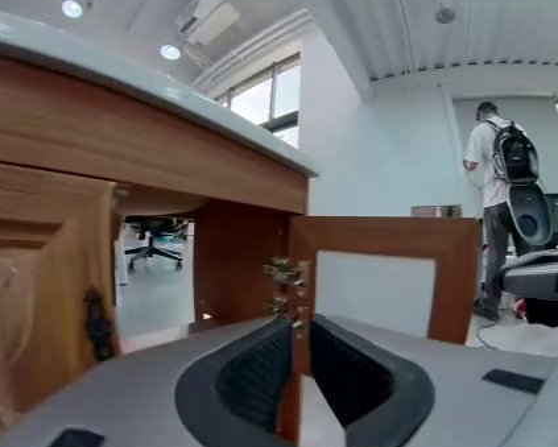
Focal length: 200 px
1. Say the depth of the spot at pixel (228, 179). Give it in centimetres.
22.5 cm
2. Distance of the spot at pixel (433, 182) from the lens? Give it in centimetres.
200.3 cm
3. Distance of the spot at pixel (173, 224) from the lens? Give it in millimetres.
1667 mm
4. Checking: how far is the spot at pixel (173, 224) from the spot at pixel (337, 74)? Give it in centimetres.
334.6 cm
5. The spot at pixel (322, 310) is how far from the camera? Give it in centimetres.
30.7 cm
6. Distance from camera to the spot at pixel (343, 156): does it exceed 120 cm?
Yes
